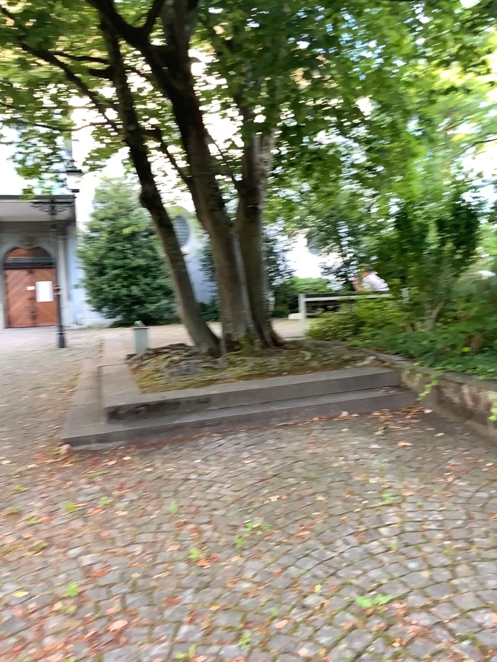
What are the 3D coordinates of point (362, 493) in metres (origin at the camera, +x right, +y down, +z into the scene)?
(0.65, 0.97, 3.13)

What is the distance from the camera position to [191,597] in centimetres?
224

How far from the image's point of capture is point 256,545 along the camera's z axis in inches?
103

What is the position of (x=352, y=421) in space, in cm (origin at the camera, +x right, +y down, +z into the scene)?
(87, 82, 460)

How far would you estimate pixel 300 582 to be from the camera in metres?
2.29

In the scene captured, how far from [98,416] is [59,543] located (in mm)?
2146

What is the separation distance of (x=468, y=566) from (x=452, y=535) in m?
0.26

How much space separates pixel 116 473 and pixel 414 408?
2566mm

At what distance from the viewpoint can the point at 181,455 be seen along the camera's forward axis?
409cm

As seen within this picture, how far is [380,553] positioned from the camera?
2455 mm

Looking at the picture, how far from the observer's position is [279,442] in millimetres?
4250

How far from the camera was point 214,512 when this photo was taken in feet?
9.98

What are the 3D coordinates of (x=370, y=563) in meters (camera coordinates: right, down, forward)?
(0.53, 1.04, 2.37)

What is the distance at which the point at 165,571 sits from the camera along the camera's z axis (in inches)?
96.6

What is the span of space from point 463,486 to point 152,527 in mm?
1746

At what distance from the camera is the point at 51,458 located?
4137mm

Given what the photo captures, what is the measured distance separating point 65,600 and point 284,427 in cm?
261
